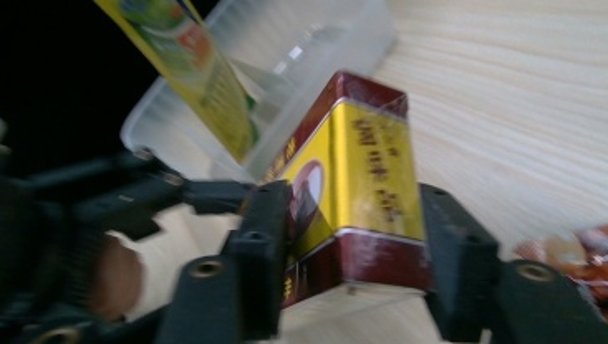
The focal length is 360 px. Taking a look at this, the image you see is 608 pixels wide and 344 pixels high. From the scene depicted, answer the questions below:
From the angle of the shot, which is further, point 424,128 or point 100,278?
point 424,128

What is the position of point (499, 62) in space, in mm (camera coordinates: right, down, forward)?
(132, -74, 240)

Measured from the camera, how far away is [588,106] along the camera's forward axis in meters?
0.190

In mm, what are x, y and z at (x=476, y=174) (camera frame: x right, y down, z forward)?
(102, 1, 209)

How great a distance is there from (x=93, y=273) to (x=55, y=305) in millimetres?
25

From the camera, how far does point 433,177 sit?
0.738 feet

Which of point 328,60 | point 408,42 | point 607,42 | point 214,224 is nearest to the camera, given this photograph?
point 607,42

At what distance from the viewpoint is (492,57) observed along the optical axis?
0.245m

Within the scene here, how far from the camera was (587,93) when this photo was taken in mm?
194

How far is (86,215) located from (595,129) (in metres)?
0.253

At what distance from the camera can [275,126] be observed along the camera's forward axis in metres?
0.266

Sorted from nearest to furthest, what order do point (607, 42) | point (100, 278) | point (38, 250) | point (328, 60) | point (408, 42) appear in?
point (38, 250)
point (100, 278)
point (607, 42)
point (328, 60)
point (408, 42)

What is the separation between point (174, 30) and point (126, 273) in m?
0.160

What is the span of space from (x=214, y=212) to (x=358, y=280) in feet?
0.413

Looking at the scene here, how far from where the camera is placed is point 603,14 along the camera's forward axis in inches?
8.36

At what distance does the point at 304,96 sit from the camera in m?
0.271

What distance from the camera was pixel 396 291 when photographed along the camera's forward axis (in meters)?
0.077

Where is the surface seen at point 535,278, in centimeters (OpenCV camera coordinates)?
(4.3, 2.0, 6.5)

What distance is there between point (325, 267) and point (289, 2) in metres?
0.363

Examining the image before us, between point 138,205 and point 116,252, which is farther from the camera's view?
point 116,252

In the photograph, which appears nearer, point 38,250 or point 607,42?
point 38,250

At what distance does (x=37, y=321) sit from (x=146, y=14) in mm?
176

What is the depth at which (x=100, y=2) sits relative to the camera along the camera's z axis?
0.190 meters
